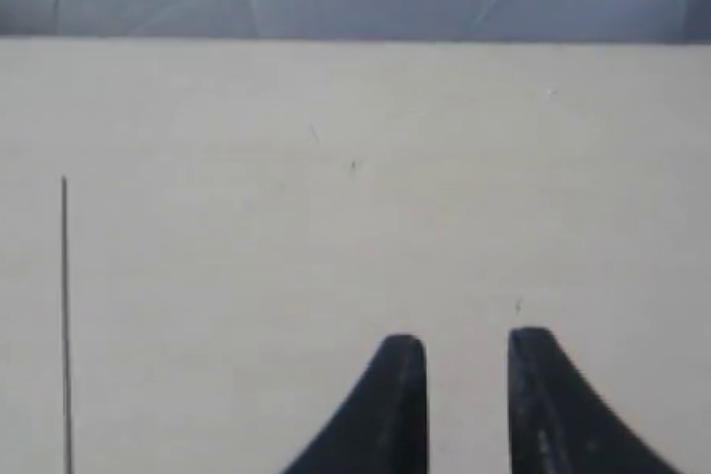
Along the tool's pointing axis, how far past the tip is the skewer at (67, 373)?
12.2in.
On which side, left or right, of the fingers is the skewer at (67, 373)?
Left.
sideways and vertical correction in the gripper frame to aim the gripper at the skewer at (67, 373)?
9.3in to the left, 8.0in down.
